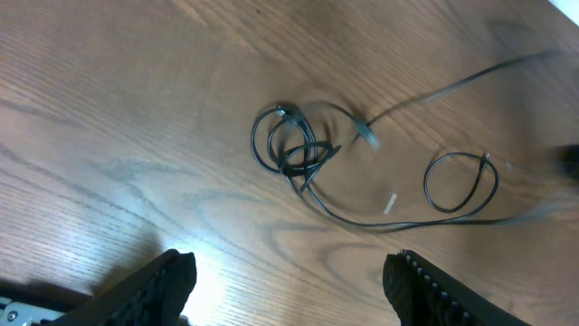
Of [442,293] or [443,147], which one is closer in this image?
[442,293]

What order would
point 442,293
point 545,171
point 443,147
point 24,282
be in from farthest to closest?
point 545,171 → point 443,147 → point 24,282 → point 442,293

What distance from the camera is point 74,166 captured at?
0.354m

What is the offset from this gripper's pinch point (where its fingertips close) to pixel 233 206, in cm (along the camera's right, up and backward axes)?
(-7.9, -2.5, -31.2)

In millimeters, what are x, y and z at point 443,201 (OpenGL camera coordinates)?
(259, -65, -498)

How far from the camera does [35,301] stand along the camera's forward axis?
0.339m

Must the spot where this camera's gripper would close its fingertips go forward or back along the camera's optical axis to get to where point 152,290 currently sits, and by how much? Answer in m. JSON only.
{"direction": "back", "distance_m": 0.020}

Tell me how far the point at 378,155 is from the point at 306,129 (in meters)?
0.126

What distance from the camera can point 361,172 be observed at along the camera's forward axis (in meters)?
0.454

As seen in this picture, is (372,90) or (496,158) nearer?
(372,90)

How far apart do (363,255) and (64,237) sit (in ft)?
1.346

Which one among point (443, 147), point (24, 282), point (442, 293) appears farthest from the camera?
point (443, 147)

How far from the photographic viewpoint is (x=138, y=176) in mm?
373

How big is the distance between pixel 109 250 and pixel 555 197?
2.530ft

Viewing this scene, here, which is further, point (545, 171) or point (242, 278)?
point (545, 171)

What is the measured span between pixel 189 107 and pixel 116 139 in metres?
0.097

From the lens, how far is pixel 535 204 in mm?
554

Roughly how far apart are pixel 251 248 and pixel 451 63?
43.7cm

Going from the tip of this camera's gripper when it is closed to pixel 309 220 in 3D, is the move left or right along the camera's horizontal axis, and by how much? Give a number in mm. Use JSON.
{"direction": "right", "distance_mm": 28}

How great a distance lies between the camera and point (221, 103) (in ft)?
1.288

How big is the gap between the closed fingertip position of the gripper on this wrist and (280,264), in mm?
355

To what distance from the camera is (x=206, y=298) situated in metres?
0.407

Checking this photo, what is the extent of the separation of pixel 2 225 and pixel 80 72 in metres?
0.200

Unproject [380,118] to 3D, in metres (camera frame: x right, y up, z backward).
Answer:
(0.138, 0.070, -0.456)

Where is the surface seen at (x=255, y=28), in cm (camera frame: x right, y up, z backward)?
(-4.9, 18.3, -39.8)

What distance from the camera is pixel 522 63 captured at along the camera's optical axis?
52.4 cm

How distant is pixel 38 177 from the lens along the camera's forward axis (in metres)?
0.345
